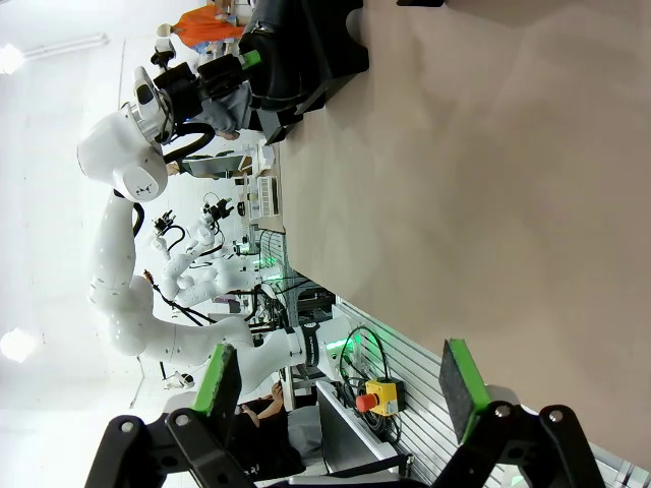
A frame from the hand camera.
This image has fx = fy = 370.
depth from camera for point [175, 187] 494.6 cm
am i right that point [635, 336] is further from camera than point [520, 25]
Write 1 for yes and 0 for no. 0
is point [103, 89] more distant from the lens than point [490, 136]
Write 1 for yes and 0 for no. 1
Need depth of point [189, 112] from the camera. 54.4 cm
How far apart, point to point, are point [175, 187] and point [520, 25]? 530.6 cm
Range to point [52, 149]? 437.9 cm
